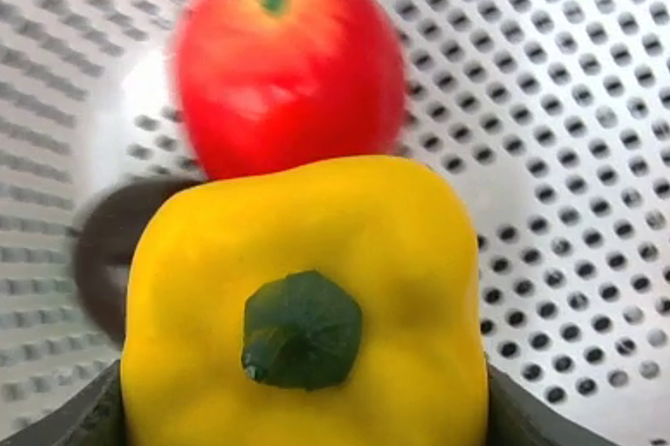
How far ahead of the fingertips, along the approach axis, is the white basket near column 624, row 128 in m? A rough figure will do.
Roughly 0.13 meters.
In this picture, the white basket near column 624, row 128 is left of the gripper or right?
Right, judging by the image.
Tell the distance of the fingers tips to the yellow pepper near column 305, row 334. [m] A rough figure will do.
The yellow pepper near column 305, row 334 is 0.05 meters away.
